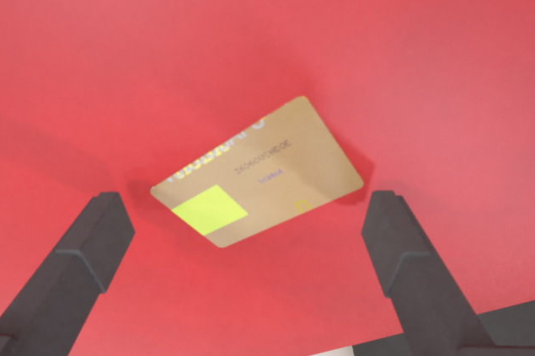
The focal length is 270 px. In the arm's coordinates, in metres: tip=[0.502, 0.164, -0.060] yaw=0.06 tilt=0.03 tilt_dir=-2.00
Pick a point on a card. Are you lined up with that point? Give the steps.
Card: at (261, 176)
Going straight down, the gripper lands at: (246, 195)
Error right in the image ≈ 0.008 m
Error up in the image ≈ 0.012 m
Image right, in the arm's axes = (cos(yaw), sin(yaw)) = (cos(0.06), sin(0.06)) = (0.998, 0.060)
Image up, in the arm's axes = (-sin(yaw), cos(yaw)) = (-0.060, 0.998)
Move = error right · image right + error up · image up = 0.008 · (0.998, 0.060) + 0.012 · (-0.060, 0.998) = (0.007, 0.012) m
New position = tip + move = (0.502, 0.164) + (0.007, 0.012) = (0.509, 0.176) m
Distance to move = √(0.007² + 0.012²) = 0.014 m
Lined up (within 0.02 m)? 0.014 < 0.02, so yes
